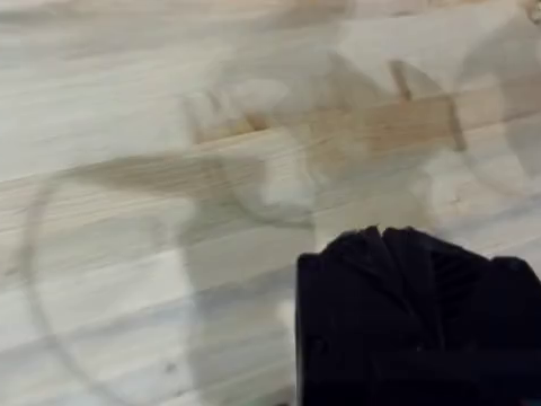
Q: Where along the depth axis is pixel x=498, y=132, counting from the camera?
A: About 0.469 m.
Q: Camera distance of pixel x=61, y=149?
A: The camera is 0.363 m from pixel x=61, y=149.
Q: Estimate, in the real 3D scene, the distance from pixel x=83, y=95 to pixel x=244, y=100.
A: My estimate is 0.141 m.
